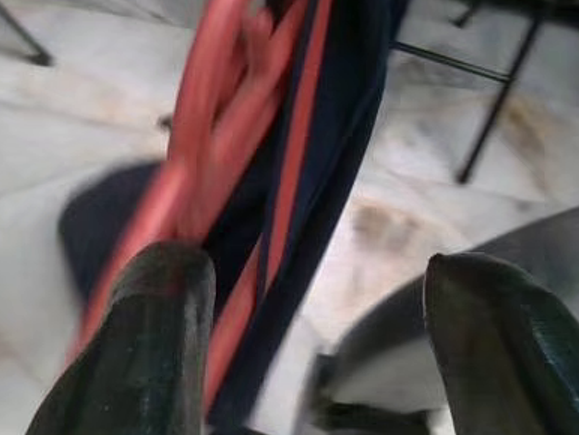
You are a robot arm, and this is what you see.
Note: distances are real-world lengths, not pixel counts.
d(the spot at column 548, row 225, the spot at column 15, row 83): 88.0 centimetres.
point-to-point distance the spot at column 390, row 419–the spot at column 119, row 303: 37.3 centimetres.
the spot at column 548, row 225-the spot at column 8, row 318 closer to camera: The spot at column 548, row 225.
depth reading for the spot at column 15, row 83: 95.9 centimetres.
the spot at column 119, row 303 observed depth: 7.4 centimetres.
